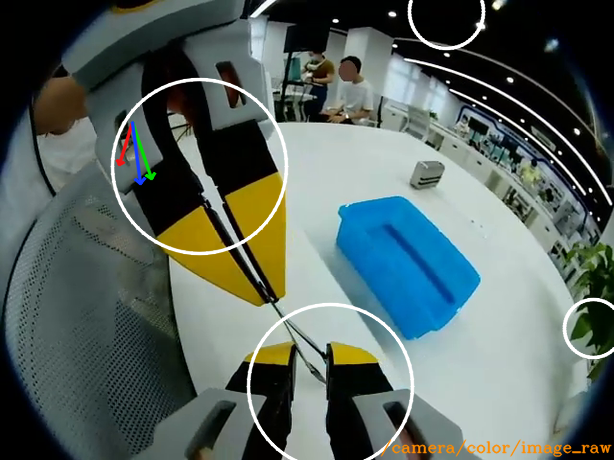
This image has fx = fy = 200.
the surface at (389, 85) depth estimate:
133 inches
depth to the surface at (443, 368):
6 inches
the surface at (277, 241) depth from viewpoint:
3 inches
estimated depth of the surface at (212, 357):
6 inches
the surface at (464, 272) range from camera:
8 inches
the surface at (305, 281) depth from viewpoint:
9 inches
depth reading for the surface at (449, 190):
19 inches
